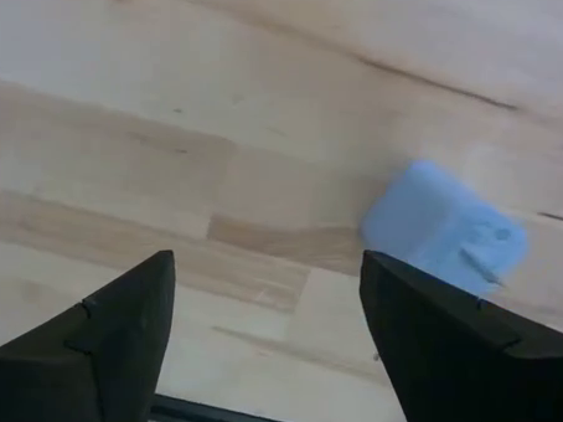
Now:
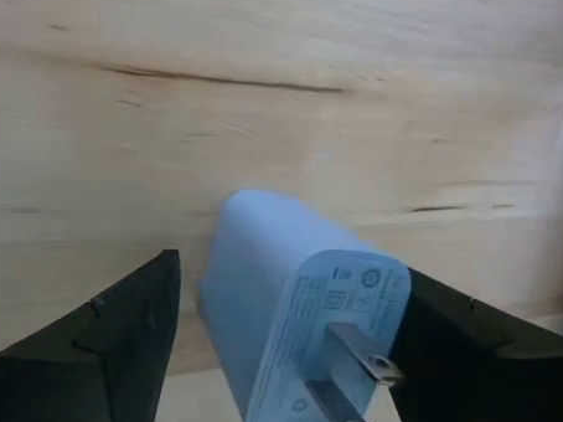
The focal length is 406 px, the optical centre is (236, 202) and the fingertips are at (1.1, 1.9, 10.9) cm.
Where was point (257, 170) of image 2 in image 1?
[434, 148]
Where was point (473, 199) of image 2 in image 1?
out of view
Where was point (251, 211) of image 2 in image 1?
[425, 173]
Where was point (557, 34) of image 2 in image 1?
out of view
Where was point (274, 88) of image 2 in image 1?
[464, 95]
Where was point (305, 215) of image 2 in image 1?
[462, 187]
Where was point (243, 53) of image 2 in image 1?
[451, 66]
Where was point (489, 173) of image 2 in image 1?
out of view
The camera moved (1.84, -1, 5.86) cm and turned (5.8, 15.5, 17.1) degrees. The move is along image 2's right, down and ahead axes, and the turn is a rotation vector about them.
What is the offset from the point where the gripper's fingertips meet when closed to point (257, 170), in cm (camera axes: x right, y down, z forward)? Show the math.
Match in image 1: (434, 148)
Lens distortion: small
With the camera's turn undone = (434, 148) rotated by (-5.8, -15.5, -17.1) degrees = (295, 157)
Disparity in x = 295 − 257 = 38 px
Pixels from centre = 295 − 236 = 59 px
Depth = (focal length × move right − pixels from centre × move ahead) / disparity = (406 × 1.84 − 59 × 5.86) / 38 = (747.04 − 345.74) / 38 = 401.3 / 38 = 10.6 cm
Right of the camera = (x − centre x) × depth / focal length = (257 − 236) × 10.6 / 406 = 0.5 cm
Down from the camera = (y − centre y) × depth / focal length = (170 − 202) × 10.6 / 406 = -0.8 cm
From the fingertips = (right, down, depth) − fingertips = (0.5, -0.8, 10.6) − (1.1, 1.9, 10.9) = (-0.6, -2.7, -0.3) cm
Between the fingers? no
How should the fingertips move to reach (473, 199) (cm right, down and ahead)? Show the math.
Match in image 1: out of view, so can't triangulate
Depth ≈ 13.4 cm
Right of the camera = (x − centre x) × depth / focal length = (473 − 236) × 13.4 / 406 = 7.8 cm
Down from the camera = (y − centre y) × depth / focal length = (199 − 202) × 13.4 / 406 = -0.1 cm
From the fingertips = (right, down, depth) − fingertips = (7.8, -0.1, 13.4) − (1.1, 1.9, 10.9) = (6.7, -2.0, 2.5) cm
Between the fingers? no
